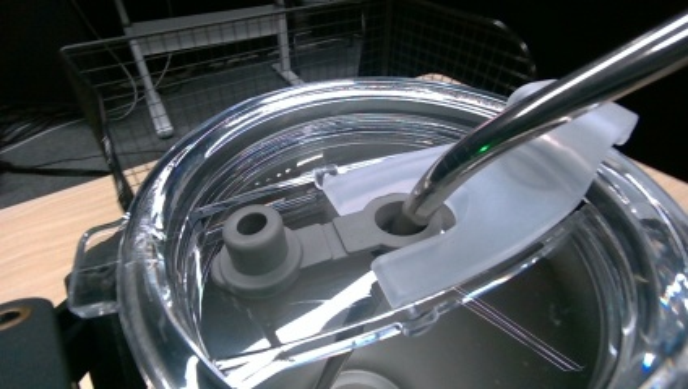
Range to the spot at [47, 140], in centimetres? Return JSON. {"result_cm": 153.7}
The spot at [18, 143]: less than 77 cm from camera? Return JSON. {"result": false}
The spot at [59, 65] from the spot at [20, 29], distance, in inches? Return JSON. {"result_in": 6.0}
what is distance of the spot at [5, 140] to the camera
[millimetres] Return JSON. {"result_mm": 1526}
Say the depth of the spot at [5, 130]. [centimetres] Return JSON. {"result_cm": 158.2}
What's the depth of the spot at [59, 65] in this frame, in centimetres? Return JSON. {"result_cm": 144.2}
